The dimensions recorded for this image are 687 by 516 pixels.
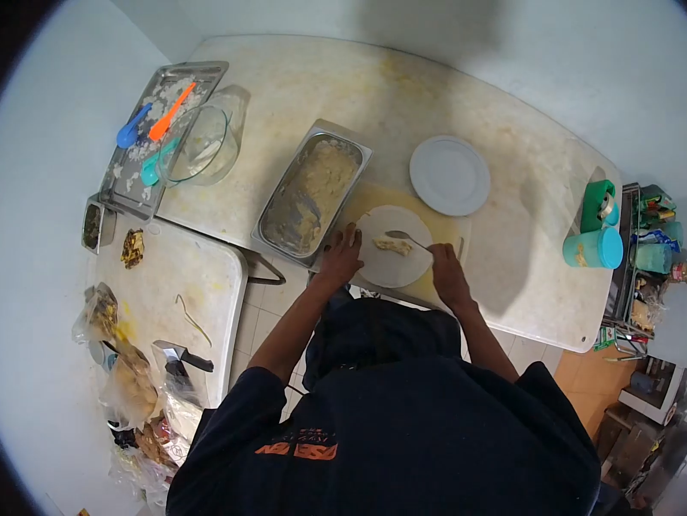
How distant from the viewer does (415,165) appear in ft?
2.102

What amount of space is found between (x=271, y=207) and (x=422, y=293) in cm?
43.2

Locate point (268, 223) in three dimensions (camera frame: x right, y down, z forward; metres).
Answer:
(-0.190, -0.087, 0.646)

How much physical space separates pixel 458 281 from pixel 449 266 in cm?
3.7

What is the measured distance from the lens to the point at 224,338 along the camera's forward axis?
0.685m

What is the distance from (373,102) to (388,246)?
0.416 m

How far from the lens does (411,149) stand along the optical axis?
655 mm

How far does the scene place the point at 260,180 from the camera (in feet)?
2.316

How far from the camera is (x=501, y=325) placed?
0.624m

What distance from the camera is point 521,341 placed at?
1354mm

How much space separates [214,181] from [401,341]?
0.641 meters

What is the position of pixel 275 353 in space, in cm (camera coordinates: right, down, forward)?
(-10.5, 14.2, 37.1)

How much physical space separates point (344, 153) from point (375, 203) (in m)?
0.163

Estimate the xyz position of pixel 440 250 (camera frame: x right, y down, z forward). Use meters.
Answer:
(0.201, -0.017, 0.528)

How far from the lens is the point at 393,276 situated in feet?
2.113

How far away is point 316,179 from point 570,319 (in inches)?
35.02

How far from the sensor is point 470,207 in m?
0.642

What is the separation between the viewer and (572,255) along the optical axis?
1.954 feet
